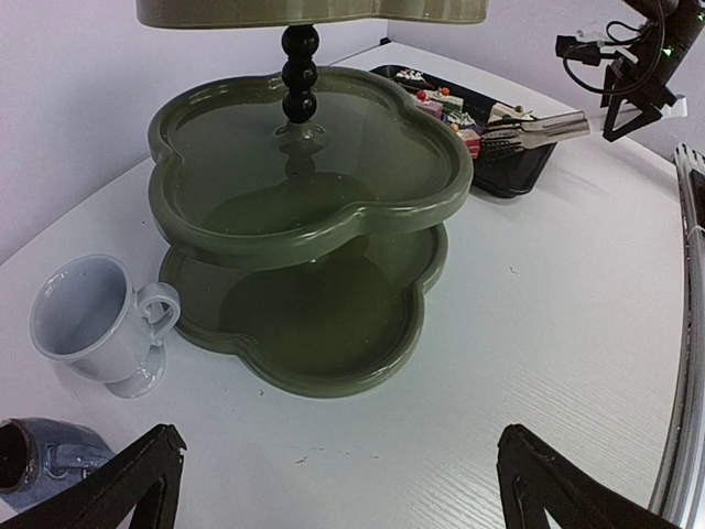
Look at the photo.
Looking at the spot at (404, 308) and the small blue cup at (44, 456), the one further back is the spot at (404, 308).
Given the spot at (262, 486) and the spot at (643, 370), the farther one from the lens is the spot at (643, 370).
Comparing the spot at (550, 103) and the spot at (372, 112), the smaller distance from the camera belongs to the spot at (372, 112).
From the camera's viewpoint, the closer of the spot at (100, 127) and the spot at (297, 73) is the spot at (297, 73).
